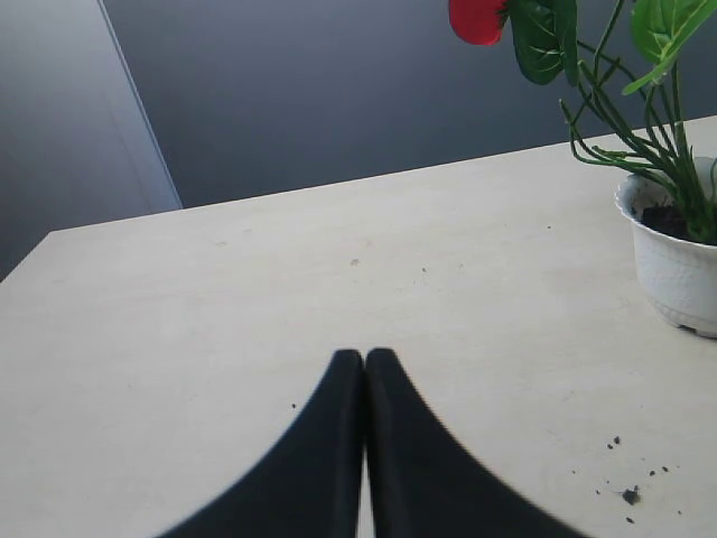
[request] between the spot at [380, 410] and the pot @ [678, 270] which is further from camera
Format: JSON
[reply] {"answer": "pot @ [678, 270]"}
[request] From the camera's point of view, is the spot at [711, 229] or the spot at [95, 286] farther away? Format: JSON
[reply] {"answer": "spot at [95, 286]"}
[request] Report the depth value at the spot at [137, 376]. I need it in inches. Round it. Format: JSON
[reply] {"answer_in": 18}
[request] In this photo, does the spot at [266, 305] lie less than 10 inches from the point the shot was taken from? Format: JSON
[reply] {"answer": false}
[request] What depth would a depth sensor at the camera report for the spot at [29, 389]? I need it in inches. Round it. Format: JSON
[reply] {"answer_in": 18}
[request] how far the spot at [380, 410] from the pot @ [678, 270]
I need it in inches. Round it. Format: JSON
[reply] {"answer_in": 14}
